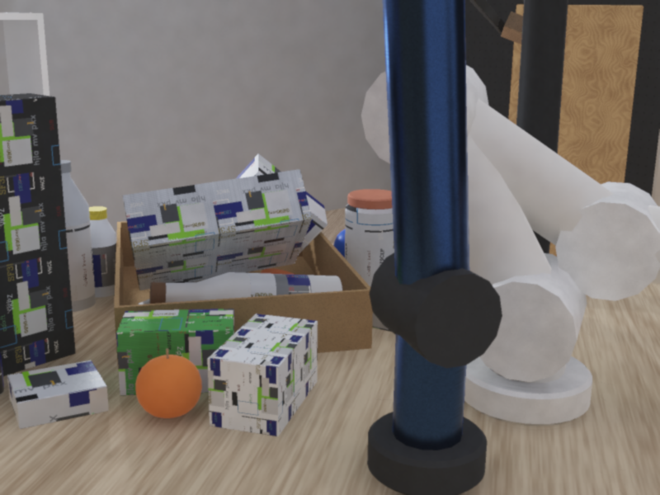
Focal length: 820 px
### Estimate how far from the lens the box located at (217,228) is. (Unit: centimeters)
97.6 cm.

### From the camera's viewpoint, is the spot at pixel (472,481) closer in than the jar located at (369,230)?
yep

### From the camera's point of view, is the spot at pixel (44,422) or the bottle located at (102,252) farther away?
It's the bottle located at (102,252).

